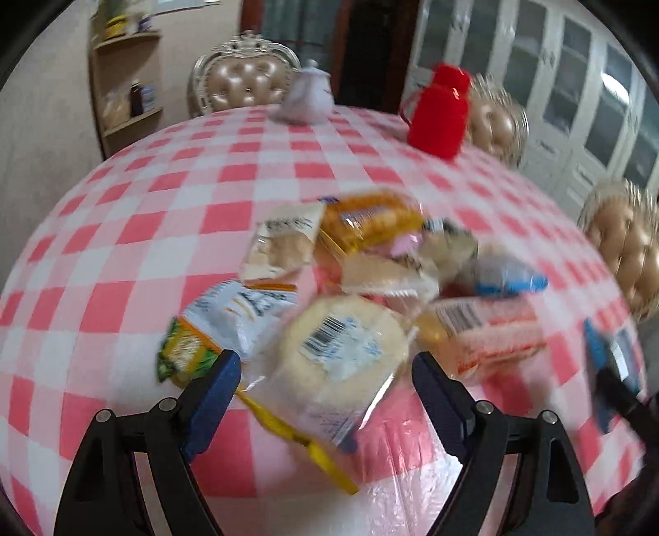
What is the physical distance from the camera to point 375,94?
181.4cm

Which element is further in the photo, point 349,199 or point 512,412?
point 349,199

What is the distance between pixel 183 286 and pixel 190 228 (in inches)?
3.10

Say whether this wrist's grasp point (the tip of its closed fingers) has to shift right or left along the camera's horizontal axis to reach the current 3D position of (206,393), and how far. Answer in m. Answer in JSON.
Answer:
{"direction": "left", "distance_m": 0.041}

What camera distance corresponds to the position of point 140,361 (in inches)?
5.43

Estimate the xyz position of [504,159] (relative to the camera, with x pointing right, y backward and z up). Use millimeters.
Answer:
(823, -847, 577)

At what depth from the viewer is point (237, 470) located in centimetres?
10.7

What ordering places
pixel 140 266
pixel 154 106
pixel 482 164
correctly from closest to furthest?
pixel 140 266 → pixel 482 164 → pixel 154 106

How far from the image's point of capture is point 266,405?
12.2cm

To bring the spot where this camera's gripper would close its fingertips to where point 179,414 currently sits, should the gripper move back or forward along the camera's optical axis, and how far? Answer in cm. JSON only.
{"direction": "back", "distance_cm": 6.5}

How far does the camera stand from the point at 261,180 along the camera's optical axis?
30.5 cm

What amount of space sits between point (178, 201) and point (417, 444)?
13.34 inches

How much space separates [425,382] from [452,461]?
3.39 inches

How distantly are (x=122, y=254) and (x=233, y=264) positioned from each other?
0.132 m

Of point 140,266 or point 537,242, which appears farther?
point 537,242

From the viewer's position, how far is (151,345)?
14.8cm

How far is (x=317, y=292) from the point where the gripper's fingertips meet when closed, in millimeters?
71

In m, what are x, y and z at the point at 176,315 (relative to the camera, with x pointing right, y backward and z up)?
(-0.112, -0.166, -0.023)

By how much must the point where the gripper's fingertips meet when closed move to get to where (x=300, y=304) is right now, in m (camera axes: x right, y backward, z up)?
(-0.018, -0.057, 0.021)

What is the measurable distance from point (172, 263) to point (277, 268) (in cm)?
10.1

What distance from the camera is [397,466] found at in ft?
0.384

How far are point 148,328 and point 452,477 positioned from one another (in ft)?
0.768

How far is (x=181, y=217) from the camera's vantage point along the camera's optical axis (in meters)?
0.241

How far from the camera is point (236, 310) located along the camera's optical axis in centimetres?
14.2

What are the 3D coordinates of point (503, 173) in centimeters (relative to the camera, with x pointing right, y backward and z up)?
(50.7, -53.8, 31.5)

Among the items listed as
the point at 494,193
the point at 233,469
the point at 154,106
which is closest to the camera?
the point at 233,469
